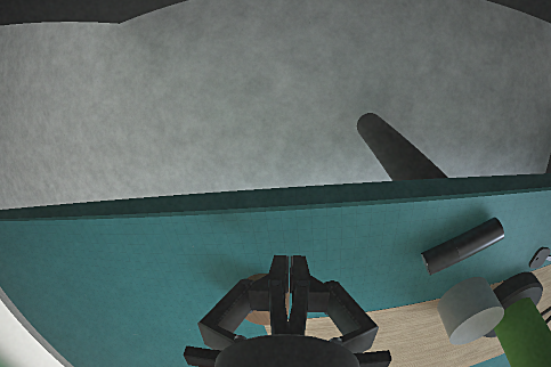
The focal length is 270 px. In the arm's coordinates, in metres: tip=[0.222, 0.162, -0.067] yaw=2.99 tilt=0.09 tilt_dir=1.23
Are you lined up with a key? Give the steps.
Key: at (541, 257)
Spot straight below the gripper: (290, 243)
Gap right in the image ~ 0.253 m
Gap up in the image ~ -0.022 m
Image right, in the arm's axes = (cos(yaw), sin(yaw)) = (cos(2.99), sin(2.99)) = (-0.989, 0.151)
Image up, in the arm's axes = (-sin(yaw), cos(yaw)) = (-0.151, -0.989)
Move = gap right * image right + gap up * image up = 0.253 * (-0.989, 0.151) + (-0.022) * (-0.151, -0.989) = (-0.247, 0.060) m
Target = tip + move = (0.222, 0.162) + (-0.247, 0.060) = (-0.025, 0.222) m
Distance to move = sqrt((-0.247)**2 + 0.060**2) = 0.254 m
Lined up (within 0.02 m)? 0.254 >= 0.02, so no
